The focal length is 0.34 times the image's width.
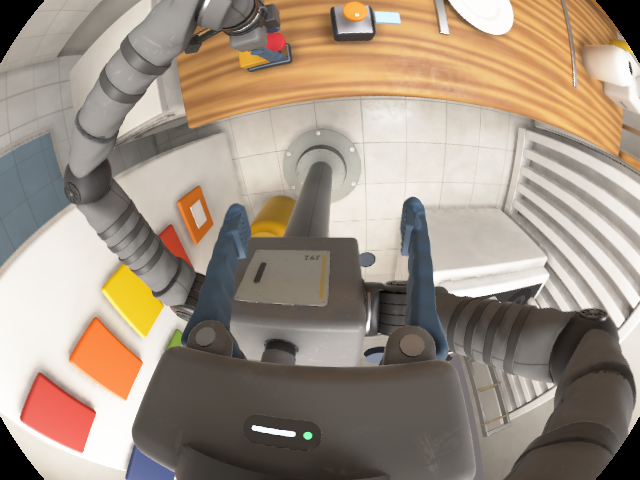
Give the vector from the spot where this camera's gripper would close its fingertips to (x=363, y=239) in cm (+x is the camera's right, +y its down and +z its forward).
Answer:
(35.6, 1.6, 161.5)

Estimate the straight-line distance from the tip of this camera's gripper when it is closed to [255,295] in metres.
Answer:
0.282

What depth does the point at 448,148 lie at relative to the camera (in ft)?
4.258

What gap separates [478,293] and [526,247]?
0.597m

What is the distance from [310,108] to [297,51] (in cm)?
90.8

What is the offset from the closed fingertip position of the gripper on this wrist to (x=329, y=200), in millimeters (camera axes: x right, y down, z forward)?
(38, -149, 756)

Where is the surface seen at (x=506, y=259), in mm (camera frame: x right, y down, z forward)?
(1120, 117, 986)

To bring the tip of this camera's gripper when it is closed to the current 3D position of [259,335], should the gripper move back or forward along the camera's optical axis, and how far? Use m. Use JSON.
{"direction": "forward", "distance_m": 0.195}

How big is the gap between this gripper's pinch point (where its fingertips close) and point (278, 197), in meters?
1.459

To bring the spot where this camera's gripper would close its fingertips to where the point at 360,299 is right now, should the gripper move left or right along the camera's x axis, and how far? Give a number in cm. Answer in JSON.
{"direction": "right", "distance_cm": 7.0}

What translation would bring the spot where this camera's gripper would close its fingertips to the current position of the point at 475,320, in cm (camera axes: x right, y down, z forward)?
(20.5, 12.7, 5.4)

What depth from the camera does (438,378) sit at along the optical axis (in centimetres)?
4.5

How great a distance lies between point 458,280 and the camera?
3.345ft

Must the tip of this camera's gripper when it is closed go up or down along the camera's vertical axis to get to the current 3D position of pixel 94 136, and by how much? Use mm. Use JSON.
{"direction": "up", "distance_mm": 116}

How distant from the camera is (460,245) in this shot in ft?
3.814

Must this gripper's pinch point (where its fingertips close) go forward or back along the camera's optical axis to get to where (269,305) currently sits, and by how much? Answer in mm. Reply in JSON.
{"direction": "forward", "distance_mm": 202}

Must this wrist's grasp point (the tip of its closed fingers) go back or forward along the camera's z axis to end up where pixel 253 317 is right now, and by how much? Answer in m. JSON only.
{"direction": "forward", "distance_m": 0.180}

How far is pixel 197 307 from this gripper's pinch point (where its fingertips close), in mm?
118

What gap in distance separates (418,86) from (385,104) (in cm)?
89.6

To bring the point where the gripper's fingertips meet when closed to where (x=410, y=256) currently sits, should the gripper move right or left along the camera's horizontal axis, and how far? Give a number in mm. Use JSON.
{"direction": "right", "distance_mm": 51}
